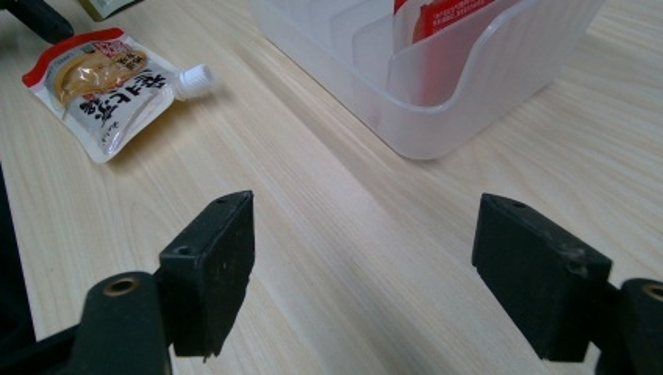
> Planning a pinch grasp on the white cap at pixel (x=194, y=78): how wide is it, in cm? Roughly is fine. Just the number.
3
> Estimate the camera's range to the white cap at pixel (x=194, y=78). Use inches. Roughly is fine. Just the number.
10
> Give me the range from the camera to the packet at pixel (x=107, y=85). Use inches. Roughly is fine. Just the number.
10
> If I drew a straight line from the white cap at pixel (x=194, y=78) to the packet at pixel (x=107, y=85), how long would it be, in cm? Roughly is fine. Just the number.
7
